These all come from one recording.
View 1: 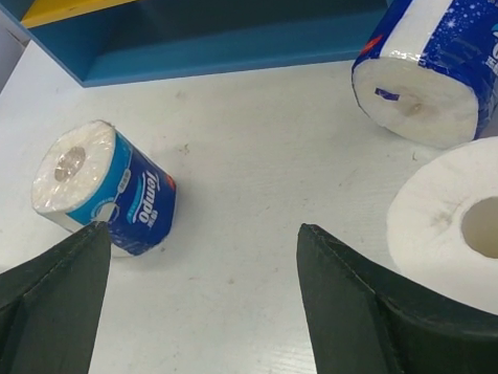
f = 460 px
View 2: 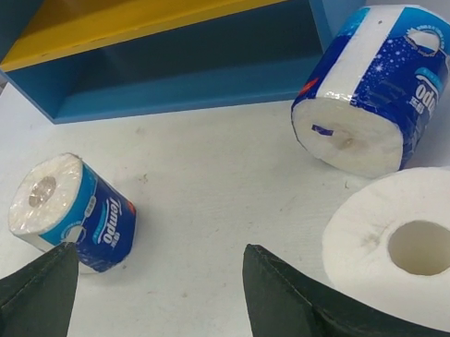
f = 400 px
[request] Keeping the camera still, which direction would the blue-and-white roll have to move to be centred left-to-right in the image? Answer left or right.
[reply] right
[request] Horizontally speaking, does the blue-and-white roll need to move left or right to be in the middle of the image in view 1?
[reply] right
